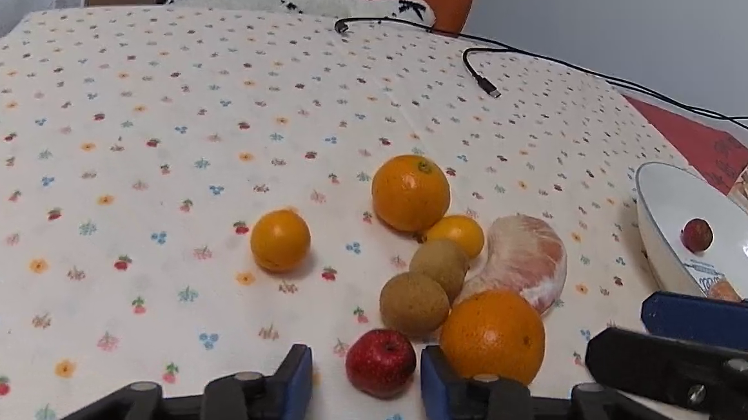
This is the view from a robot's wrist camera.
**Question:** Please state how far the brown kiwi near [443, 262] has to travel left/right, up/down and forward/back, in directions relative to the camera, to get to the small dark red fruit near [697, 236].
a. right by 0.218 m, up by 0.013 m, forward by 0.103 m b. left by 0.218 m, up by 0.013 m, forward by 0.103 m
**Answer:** a

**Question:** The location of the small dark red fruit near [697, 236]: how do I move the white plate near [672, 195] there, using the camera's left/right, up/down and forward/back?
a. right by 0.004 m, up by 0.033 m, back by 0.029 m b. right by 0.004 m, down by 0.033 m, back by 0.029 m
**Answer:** b

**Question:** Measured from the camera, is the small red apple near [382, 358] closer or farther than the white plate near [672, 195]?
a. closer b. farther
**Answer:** a

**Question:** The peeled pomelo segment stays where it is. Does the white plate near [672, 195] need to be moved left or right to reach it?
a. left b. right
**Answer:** a

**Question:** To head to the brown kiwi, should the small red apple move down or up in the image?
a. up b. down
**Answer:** a

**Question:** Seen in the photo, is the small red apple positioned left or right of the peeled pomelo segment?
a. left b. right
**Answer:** a

